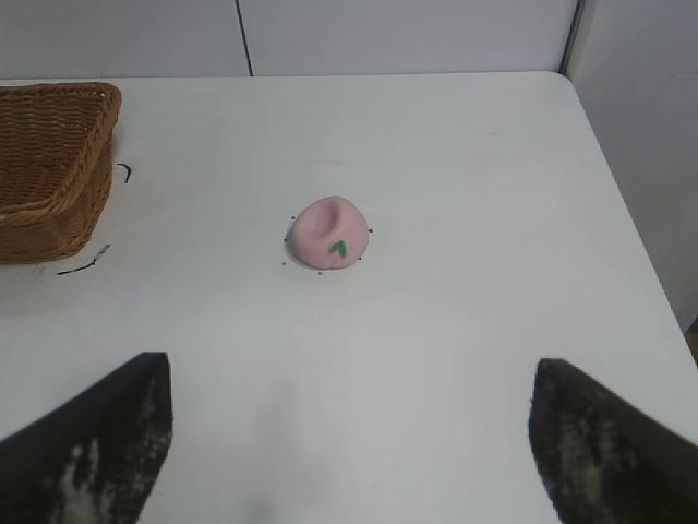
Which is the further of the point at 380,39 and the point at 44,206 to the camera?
the point at 380,39

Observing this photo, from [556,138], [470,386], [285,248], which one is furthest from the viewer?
[556,138]

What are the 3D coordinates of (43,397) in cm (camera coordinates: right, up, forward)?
(-21.3, -10.2, 38.8)

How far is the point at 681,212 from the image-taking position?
2.533ft

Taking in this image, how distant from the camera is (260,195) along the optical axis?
53.9 cm

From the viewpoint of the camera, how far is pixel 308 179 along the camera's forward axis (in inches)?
21.87

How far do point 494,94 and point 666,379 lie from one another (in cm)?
39.1

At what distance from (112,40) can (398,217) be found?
1.377ft

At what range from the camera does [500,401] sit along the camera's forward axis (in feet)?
1.255

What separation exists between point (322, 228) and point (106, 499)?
0.382 m

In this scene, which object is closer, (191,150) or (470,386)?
(470,386)

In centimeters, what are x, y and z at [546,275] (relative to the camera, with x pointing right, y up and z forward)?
(16.0, -2.1, 46.2)

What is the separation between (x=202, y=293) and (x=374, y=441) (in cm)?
18.6

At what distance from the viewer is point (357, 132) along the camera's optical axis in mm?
614

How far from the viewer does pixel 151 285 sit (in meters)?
0.459

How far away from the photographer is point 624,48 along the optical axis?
2.054 feet

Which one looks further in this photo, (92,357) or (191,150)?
(191,150)

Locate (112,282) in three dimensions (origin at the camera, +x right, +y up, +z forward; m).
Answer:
(-0.197, -0.027, 0.463)

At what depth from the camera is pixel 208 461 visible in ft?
1.164

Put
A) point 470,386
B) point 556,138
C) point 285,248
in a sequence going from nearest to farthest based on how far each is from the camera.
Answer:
point 470,386
point 285,248
point 556,138

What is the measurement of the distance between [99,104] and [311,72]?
0.256 metres

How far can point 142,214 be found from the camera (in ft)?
1.711

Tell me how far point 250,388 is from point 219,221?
181 mm
